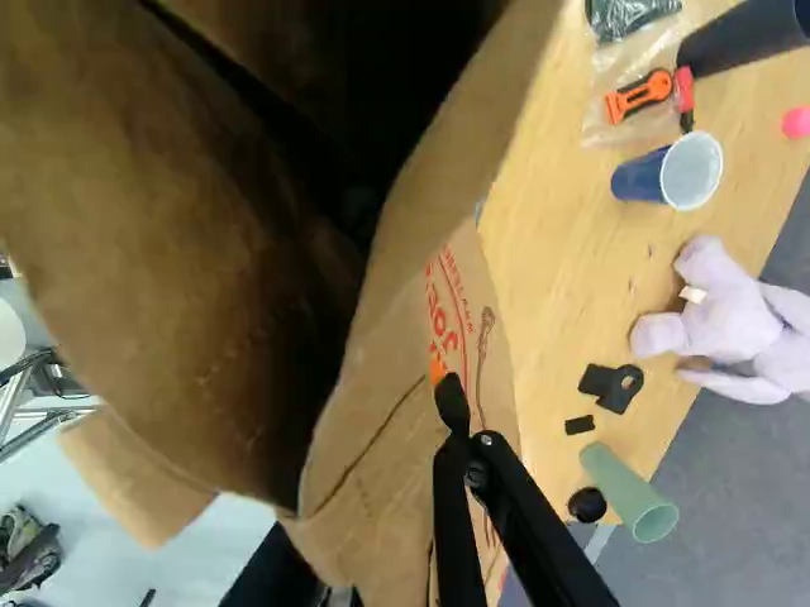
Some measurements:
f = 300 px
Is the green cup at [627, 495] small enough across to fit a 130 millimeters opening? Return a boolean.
True
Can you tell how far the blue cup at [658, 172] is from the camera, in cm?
I'd say 39.2 centimeters.
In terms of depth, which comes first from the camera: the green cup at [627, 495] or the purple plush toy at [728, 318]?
Pretty sure it's the purple plush toy.
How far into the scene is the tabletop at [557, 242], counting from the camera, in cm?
51.0 centimeters, roughly.
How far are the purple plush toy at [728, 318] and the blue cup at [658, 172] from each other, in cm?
It comes to 26.2 centimeters.
